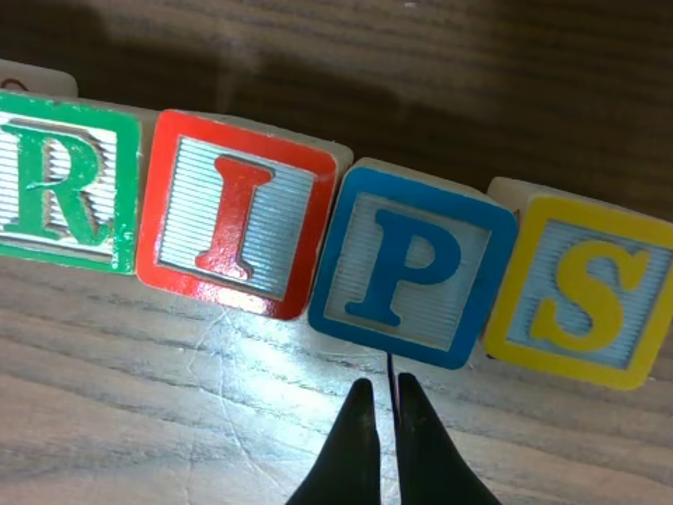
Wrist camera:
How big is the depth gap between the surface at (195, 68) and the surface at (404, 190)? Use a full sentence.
The depth of the surface at (195, 68) minus the depth of the surface at (404, 190) comes out to 2.9 centimeters.
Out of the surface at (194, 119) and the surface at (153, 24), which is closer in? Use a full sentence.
Between the surface at (194, 119) and the surface at (153, 24), the one closer to the camera is the surface at (194, 119).
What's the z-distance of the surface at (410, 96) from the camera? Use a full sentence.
The camera depth at the surface at (410, 96) is 9.7 centimeters.
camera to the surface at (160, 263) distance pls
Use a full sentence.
The surface at (160, 263) has a depth from the camera of 8.0 centimeters.
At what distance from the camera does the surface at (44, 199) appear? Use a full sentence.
The range from the camera to the surface at (44, 199) is 8.0 centimeters.
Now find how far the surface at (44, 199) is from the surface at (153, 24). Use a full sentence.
The surface at (153, 24) and the surface at (44, 199) are 4.6 centimeters apart.
